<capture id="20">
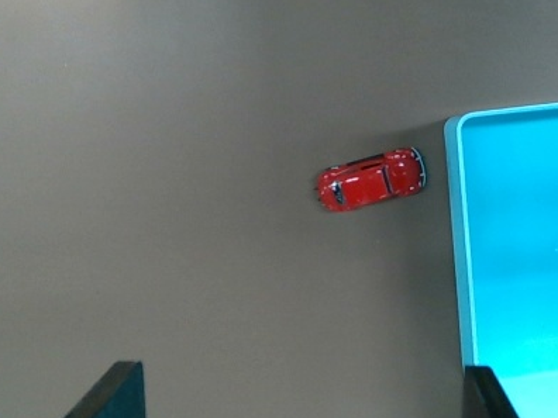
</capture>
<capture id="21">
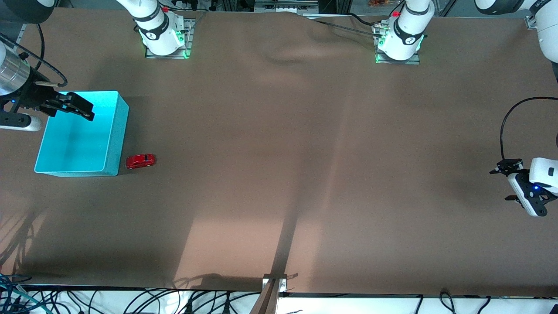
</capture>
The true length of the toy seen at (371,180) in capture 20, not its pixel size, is 10.5cm.
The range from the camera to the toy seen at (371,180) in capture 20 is 52.3cm.
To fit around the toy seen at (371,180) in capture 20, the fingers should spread 4.4cm.
